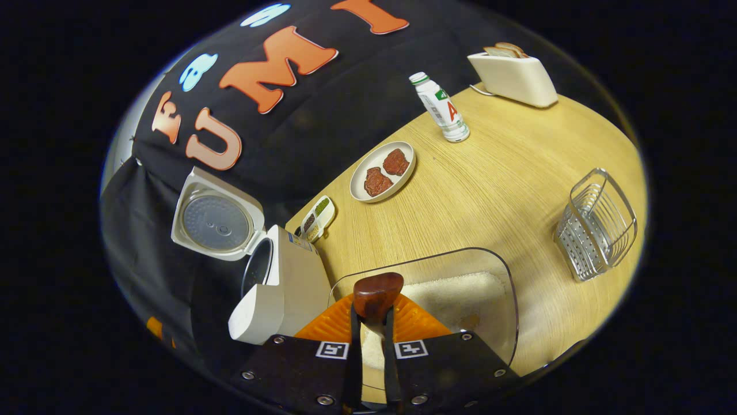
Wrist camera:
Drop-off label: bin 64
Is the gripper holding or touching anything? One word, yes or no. Yes
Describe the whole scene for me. A fisheye view looks over a light wood table against a black cloth backdrop with colourful letters on it. On the table are an open white rice cooker, a plate with two brown pieces of food, a small divided dish, a white bottle, a toaster with bread in it, a metal wire basket and a clear tray. The gripper is at the bottom edge, with orange fingers and a reddish-brown object between them.
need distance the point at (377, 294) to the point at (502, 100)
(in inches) 22.3 inches
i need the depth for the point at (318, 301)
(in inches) 10.4 inches
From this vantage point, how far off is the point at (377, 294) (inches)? 3.8 inches
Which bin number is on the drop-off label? Bin 64
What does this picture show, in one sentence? A wrist-camera view of a wooden table set with food and kitchen items, with a robot gripper in the foreground.
